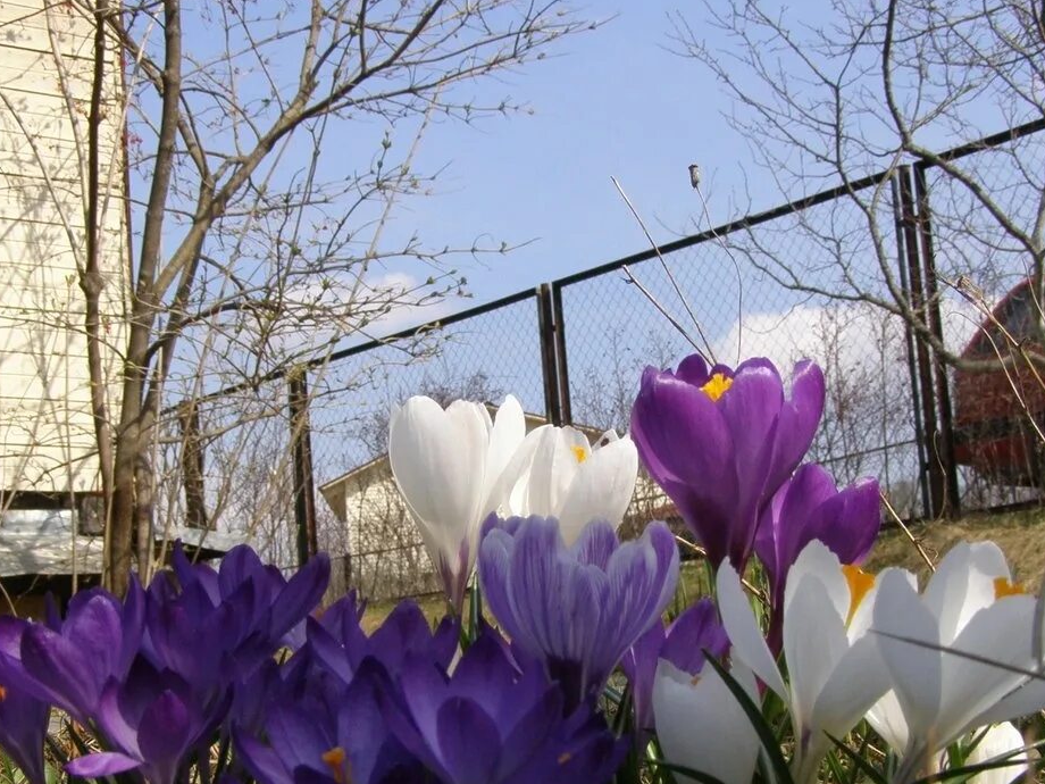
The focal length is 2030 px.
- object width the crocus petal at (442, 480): 0.022 metres
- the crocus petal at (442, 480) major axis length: 0.053 metres
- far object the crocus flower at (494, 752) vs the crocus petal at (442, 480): the crocus petal
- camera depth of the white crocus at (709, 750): 0.437 metres
